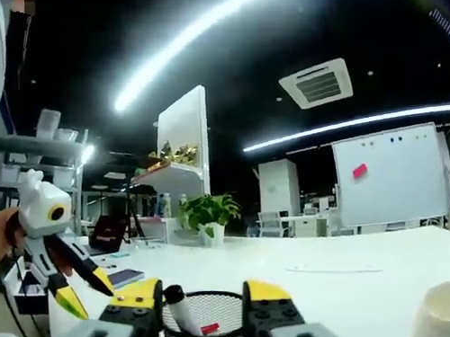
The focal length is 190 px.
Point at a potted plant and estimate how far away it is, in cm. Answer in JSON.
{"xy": [207, 213], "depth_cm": 104.7}
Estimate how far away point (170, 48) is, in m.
1.610
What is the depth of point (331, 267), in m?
0.433
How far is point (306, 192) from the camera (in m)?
5.526
